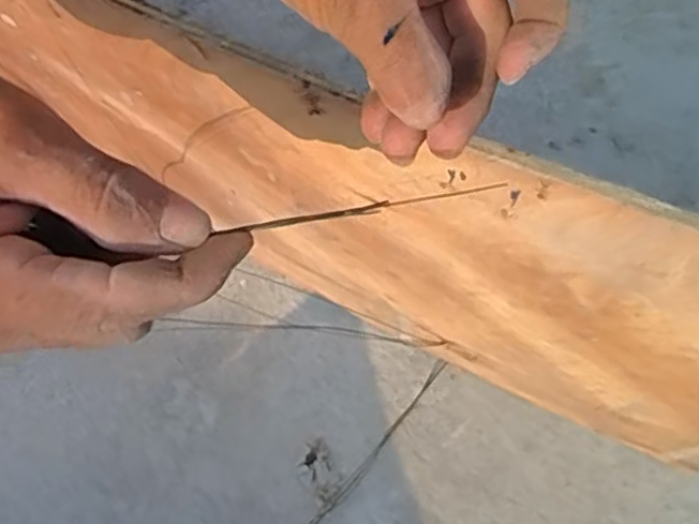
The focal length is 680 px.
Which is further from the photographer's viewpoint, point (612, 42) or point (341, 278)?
point (612, 42)

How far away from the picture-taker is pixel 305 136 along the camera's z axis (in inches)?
14.36

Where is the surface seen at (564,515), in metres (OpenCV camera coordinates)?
(0.185, 0.212, 0.601)

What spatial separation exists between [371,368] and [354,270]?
14.5 cm

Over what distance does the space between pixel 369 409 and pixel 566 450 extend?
179 mm

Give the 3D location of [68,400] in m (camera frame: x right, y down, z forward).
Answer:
(-0.254, 0.121, 0.656)

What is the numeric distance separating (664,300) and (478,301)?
14.4 cm

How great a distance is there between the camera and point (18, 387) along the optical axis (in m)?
0.66

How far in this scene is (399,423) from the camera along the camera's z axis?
0.64m

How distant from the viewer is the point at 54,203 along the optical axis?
0.20 m

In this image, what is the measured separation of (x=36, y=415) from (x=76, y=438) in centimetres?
4.3

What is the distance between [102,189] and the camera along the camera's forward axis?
19.4 cm

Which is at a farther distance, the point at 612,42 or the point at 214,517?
the point at 612,42

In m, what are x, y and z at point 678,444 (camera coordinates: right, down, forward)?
(0.254, 0.137, 0.530)

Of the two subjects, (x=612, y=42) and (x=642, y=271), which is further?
(x=612, y=42)

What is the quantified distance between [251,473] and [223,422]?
51mm

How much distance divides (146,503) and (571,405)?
37.4 centimetres

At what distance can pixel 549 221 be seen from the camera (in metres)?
0.32

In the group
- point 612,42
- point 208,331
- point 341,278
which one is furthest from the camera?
point 612,42

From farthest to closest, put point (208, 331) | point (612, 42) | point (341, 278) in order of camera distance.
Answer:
point (612, 42) > point (208, 331) > point (341, 278)

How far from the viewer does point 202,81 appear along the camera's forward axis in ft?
1.21

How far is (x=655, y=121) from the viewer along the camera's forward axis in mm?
740

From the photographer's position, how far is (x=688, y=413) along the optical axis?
45.9cm
